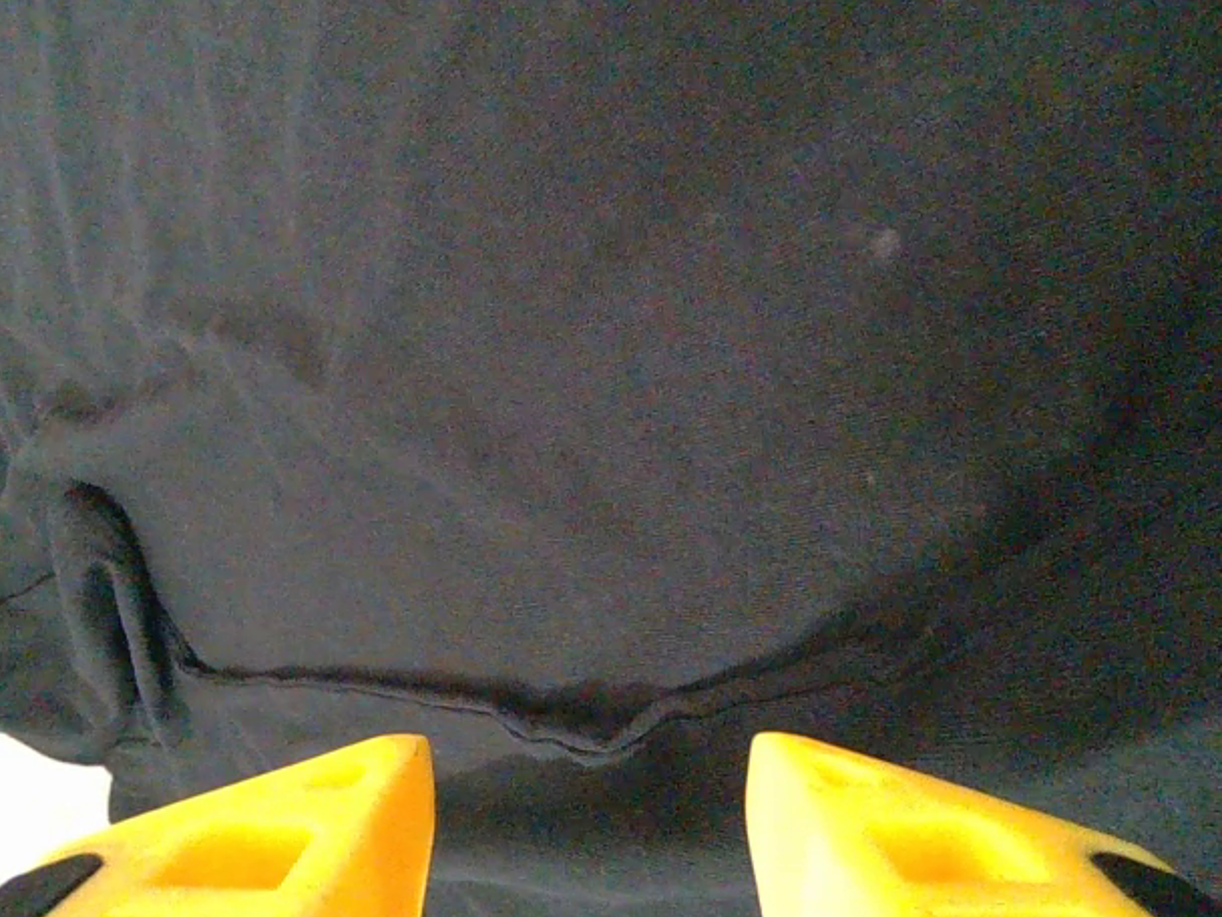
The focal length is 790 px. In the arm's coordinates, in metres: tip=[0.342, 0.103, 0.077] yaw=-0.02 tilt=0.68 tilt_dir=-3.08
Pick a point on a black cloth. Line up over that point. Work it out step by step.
Black cloth: pixel (585, 395)
Where the gripper would land: (808, 547)
Offset right in the image ≈ -0.047 m
Offset up in the image ≈ 0.016 m
Image right, in the arm's axes = (cos(yaw), sin(yaw)) = (cos(-0.02), sin(-0.02)) = (1.000, -0.020)
Image up, in the arm's axes = (-sin(yaw), cos(yaw)) = (0.020, 1.000)
Move = offset right × image right + offset up × image up = -0.047 × (1.000, -0.020) + 0.016 × (0.020, 1.000) = (-0.047, 0.017) m
Goal = tip + move = (0.342, 0.103) + (-0.047, 0.017) = (0.295, 0.120) m
Distance to move = √((-0.047)² + 0.017²) = 0.050 m
Lined up before moving (within 0.02 m)? 0.050 ≥ 0.02, so no
